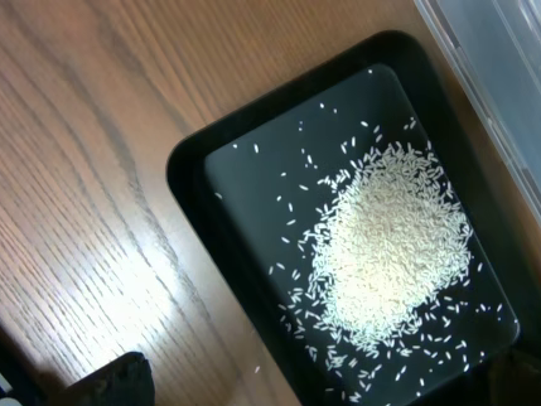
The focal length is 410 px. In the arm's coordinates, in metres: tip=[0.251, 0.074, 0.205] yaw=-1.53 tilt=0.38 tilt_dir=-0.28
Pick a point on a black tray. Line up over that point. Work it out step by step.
Black tray: pixel (376, 83)
Going straight down, the gripper lands at: (283, 243)
Offset right in the picture: about 0.069 m
Offset up in the picture: about 0.117 m
Picture right, in the arm's axes = (cos(yaw), sin(yaw)) = (cos(-1.53), sin(-1.53)) = (0.041, -0.999)
Picture up, in the arm's axes = (-sin(yaw), cos(yaw)) = (0.999, 0.041)
Move = offset right * picture right + offset up * picture up = 0.069 * (0.041, -0.999) + 0.117 * (0.999, 0.041) = (0.120, -0.064) m
Target = tip + move = (0.251, 0.074) + (0.120, -0.064) = (0.371, 0.010) m
Distance to move = sqrt(0.120^2 + (-0.064)^2) = 0.136 m
Lined up before moving (within 0.02 m)? 0.136 >= 0.02, so no
